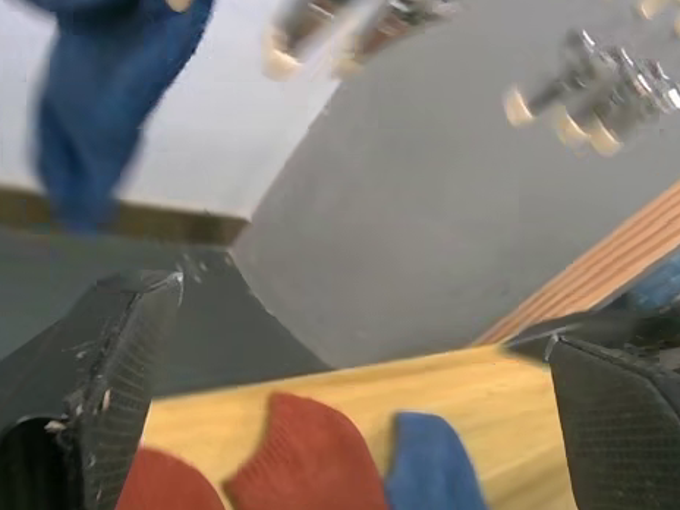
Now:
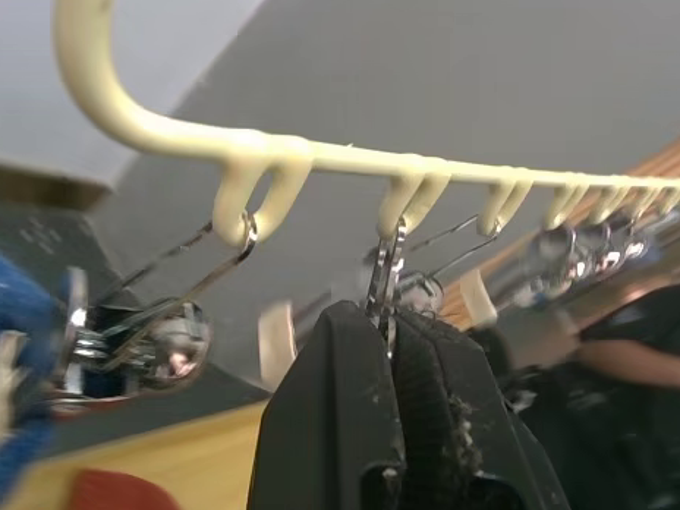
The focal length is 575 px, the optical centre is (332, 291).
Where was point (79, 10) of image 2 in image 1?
out of view
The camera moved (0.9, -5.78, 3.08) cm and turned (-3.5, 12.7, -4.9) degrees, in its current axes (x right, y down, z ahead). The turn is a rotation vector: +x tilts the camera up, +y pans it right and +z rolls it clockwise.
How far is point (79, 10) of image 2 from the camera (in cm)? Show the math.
In image 1: out of view, so can't triangulate
Depth ≈ 7.4 cm
